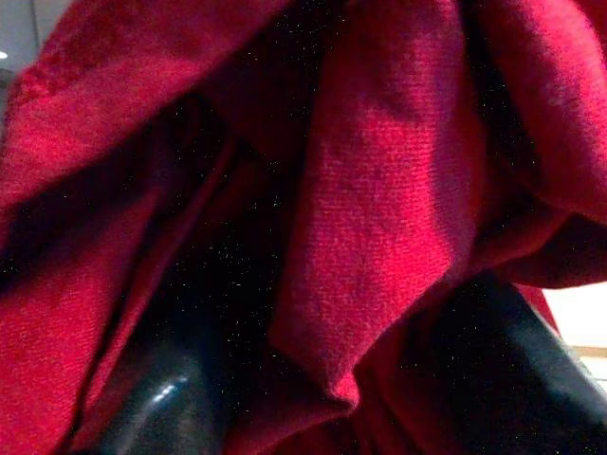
Input: How far does the camera sit from the spot at x=137, y=307?
A: 32 mm B: 60 mm
Output: B
Input: what depth is the spot at x=253, y=375 at
A: 45 mm B: 68 mm
Output: B
Input: I want to know how far the spot at x=574, y=260 is from the camera.
A: 48 mm B: 69 mm
Output: B
Input: How far into the scene is the spot at x=502, y=332, counting from the camera?
A: 62 mm B: 642 mm C: 136 mm D: 295 mm
Output: A
